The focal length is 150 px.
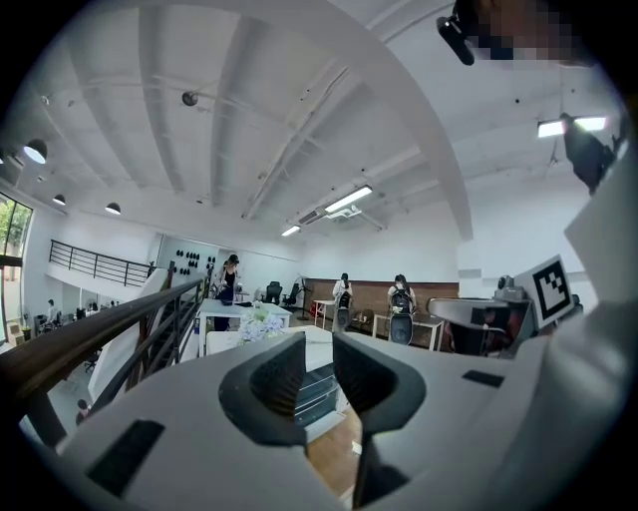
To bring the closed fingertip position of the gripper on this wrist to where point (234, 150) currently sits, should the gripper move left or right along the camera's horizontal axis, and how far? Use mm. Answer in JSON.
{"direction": "left", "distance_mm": 1785}

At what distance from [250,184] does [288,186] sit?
1.136 meters

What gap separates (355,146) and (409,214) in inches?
84.02

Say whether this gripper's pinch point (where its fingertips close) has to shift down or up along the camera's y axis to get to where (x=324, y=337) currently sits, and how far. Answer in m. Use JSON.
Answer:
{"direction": "down", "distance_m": 0.232}

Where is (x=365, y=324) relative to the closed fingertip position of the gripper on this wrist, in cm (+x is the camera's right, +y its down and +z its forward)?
(134.8, 187.0, 384.2)

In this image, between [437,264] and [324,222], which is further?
[324,222]

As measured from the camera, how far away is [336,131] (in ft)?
6.651

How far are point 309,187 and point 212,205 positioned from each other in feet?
13.611

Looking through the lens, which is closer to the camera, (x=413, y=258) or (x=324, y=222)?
(x=413, y=258)

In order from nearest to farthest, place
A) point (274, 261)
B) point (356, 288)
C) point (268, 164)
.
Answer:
point (268, 164), point (356, 288), point (274, 261)

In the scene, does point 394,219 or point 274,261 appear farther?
point 274,261

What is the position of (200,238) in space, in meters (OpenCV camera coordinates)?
(-4.479, -0.737, 4.916)

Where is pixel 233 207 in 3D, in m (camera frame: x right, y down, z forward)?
(-3.211, -1.924, 5.186)

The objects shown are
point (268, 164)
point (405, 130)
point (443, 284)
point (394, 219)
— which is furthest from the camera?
point (394, 219)

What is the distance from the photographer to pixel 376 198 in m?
3.311

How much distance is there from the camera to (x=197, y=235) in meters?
4.860

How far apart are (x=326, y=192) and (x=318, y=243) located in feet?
9.294

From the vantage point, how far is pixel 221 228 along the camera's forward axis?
529.7 centimetres

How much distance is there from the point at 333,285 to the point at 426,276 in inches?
119.73

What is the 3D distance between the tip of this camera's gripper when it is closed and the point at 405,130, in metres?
2.881

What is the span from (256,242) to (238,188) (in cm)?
246.1

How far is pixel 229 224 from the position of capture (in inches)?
214.17

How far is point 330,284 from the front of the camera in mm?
5355

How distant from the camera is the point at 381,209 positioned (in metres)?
3.678

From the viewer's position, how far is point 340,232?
532.6cm

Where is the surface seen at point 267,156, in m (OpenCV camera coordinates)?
(-1.061, -2.154, 2.768)

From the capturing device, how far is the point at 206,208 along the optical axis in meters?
4.968
